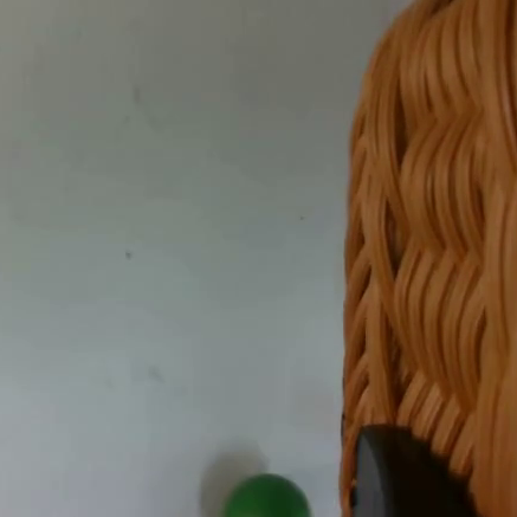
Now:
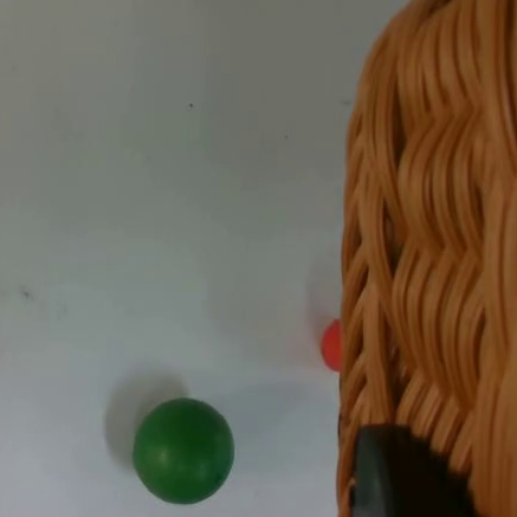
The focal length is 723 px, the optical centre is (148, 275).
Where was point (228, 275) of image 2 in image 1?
[308, 368]
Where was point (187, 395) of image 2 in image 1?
[265, 470]
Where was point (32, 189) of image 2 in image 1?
[168, 289]
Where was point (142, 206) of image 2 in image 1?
[249, 306]
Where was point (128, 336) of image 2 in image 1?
[225, 417]
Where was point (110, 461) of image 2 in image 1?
out of view
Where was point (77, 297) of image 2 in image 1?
[191, 381]
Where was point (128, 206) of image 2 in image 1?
[238, 306]
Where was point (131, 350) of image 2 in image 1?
[227, 429]
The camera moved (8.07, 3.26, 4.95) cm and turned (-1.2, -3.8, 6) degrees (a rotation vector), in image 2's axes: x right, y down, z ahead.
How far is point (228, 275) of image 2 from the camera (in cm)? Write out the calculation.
Match in image 1: (308, 368)
Lens distortion: small
Corrected for the turn = (308, 368) rotated by (1.2, 3.8, -6) degrees = (367, 334)
Disparity in x = 367 - 228 = 139 px
Pixels from centre = 367 - 148 = 219 px
Depth = (focal length * move right - pixels from centre * move ahead) / disparity = (723 * 8.07 - 219 * 4.95) / 139 = (5834.61 - 1084.05) / 139 = 4750.56 / 139 = 34.2 cm
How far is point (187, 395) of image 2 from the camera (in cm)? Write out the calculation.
Match in image 1: (265, 470)
Lens distortion: small
Corrected for the turn = (265, 470) rotated by (1.2, 3.8, -6) degrees = (333, 441)
Disparity in x = 333 - 187 = 146 px
Pixels from centre = 333 - 148 = 185 px
Depth = (focal length * move right - pixels from centre * move ahead) / disparity = (723 * 8.07 - 185 * 4.95) / 146 = (5834.61 - 915.75) / 146 = 4918.86 / 146 = 33.7 cm
